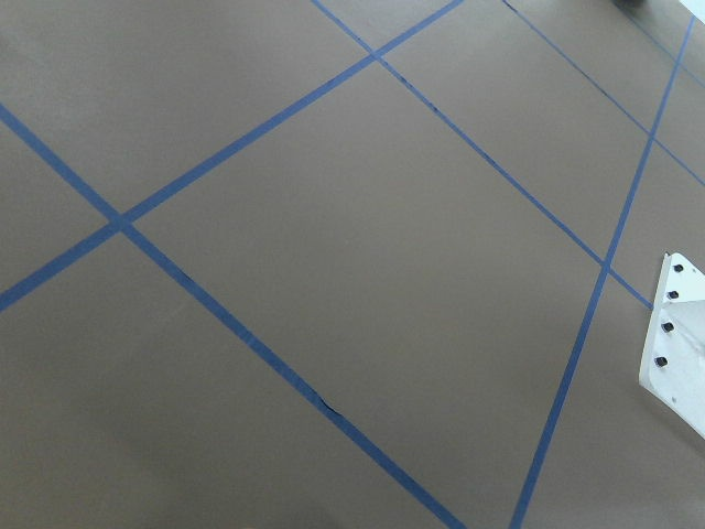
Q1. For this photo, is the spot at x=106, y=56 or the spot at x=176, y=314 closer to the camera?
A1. the spot at x=176, y=314

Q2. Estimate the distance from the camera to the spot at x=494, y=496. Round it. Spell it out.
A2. seventeen inches

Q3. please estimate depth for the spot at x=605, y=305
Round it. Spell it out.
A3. twenty-four inches

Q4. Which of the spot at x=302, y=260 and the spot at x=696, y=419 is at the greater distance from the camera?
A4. the spot at x=696, y=419

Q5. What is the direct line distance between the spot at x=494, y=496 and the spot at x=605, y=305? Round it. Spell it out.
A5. twelve inches

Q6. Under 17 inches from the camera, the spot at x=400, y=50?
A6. no

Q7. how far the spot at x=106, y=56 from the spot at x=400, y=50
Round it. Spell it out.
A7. fifteen inches

